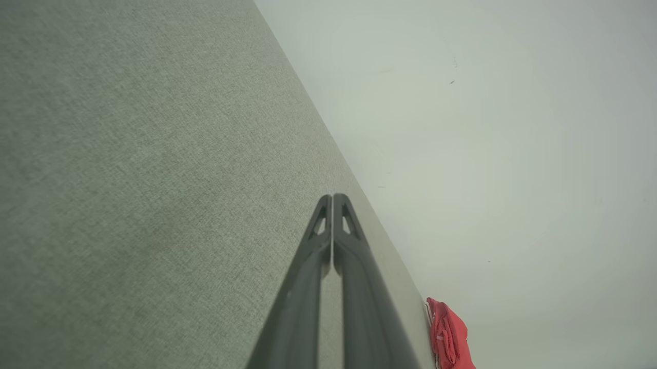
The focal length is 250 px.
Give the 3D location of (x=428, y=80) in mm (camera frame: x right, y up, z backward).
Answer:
(215, 253, -540)

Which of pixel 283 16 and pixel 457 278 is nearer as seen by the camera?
pixel 283 16

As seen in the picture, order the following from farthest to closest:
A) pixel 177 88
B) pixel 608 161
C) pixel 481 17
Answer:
1. pixel 608 161
2. pixel 481 17
3. pixel 177 88

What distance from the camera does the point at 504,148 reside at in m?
0.598

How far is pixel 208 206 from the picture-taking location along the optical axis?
174mm

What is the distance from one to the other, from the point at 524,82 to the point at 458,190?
28.5 cm

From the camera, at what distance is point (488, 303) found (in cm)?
89.4

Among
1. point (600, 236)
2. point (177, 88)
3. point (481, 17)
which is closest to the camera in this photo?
point (177, 88)

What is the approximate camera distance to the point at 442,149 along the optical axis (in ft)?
2.024

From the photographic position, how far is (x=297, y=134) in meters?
0.339

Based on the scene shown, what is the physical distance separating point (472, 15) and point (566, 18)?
0.588 ft

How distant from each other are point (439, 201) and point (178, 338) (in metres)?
0.688

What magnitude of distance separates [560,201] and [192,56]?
0.873 meters

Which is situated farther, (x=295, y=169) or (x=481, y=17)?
(x=481, y=17)

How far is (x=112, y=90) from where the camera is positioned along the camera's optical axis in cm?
14.3

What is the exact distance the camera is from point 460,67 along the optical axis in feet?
1.707

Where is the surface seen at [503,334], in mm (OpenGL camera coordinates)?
(667, -539, -933)

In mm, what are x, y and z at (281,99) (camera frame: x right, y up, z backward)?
(-66, 131, -337)

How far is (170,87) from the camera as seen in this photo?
0.179 metres

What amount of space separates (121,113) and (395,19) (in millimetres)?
524

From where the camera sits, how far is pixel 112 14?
15.9 cm

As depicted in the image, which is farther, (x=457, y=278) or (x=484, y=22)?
(x=457, y=278)

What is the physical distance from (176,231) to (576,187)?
860mm
